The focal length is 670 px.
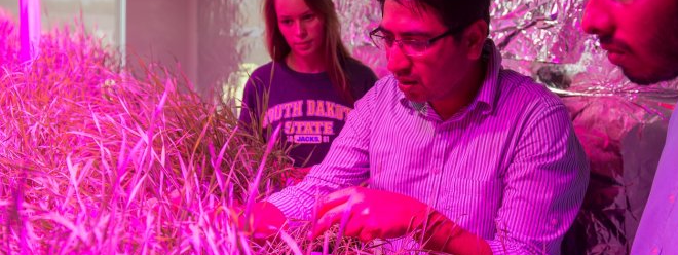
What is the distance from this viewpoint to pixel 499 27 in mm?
1706

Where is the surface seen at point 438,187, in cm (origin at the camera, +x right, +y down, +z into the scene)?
(18, 11, 121)

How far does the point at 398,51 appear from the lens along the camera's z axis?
114 centimetres

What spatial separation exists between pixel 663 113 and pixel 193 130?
0.88 m

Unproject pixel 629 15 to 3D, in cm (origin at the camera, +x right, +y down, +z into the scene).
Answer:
(31, -12, 69)

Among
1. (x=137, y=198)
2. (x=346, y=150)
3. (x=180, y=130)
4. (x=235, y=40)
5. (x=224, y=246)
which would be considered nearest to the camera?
(x=224, y=246)

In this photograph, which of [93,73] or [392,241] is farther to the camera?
[93,73]

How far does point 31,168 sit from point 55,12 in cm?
369

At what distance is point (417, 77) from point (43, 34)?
156cm

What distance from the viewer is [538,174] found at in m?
1.06

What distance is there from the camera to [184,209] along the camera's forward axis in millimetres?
613

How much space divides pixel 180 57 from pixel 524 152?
3.86 metres

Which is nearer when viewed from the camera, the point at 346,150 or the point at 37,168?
the point at 37,168

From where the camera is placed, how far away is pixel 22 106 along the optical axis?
3.89 feet

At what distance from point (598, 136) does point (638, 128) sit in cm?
11

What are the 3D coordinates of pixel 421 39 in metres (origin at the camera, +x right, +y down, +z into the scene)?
(0.14, -0.15, 1.13)

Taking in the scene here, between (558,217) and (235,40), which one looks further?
(235,40)

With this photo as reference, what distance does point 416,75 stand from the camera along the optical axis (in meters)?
1.15

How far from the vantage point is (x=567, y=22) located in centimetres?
147

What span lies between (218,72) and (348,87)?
8.56ft

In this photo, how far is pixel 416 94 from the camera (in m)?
1.17

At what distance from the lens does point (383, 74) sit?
2.47 m

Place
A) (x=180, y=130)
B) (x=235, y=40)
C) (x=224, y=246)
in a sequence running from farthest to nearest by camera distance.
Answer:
(x=235, y=40)
(x=180, y=130)
(x=224, y=246)
